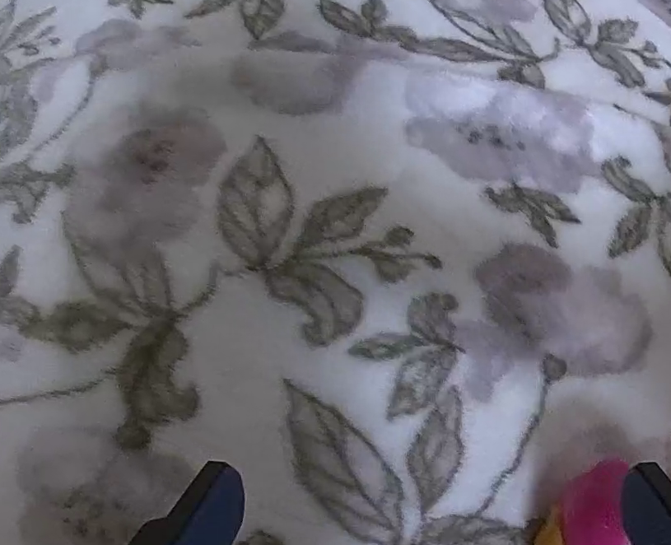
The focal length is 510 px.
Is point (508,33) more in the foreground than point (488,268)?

no

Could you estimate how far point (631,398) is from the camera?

about 151 mm

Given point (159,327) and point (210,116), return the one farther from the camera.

point (210,116)

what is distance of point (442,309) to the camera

about 161 mm

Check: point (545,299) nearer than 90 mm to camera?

no

